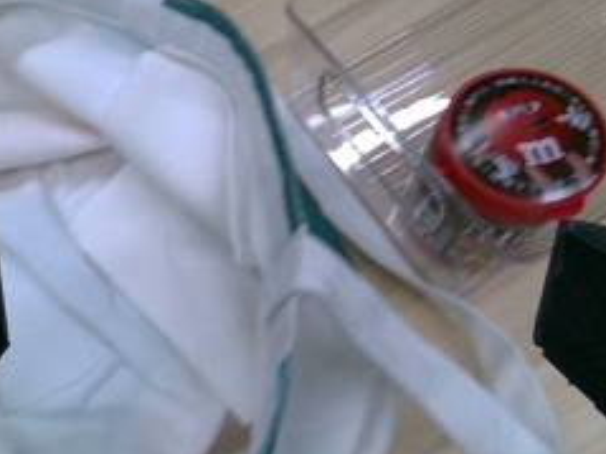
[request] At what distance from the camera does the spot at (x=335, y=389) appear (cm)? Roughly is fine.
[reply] It's 20 cm away.
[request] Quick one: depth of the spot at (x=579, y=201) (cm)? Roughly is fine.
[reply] That's 22 cm.
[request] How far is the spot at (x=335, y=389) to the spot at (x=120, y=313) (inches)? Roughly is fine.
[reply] About 5 in.
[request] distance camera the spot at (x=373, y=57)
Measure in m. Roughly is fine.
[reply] Roughly 0.34 m.
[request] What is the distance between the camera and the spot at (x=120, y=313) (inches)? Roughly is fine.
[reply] Roughly 11 in.
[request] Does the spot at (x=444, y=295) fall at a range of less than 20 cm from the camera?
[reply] nope
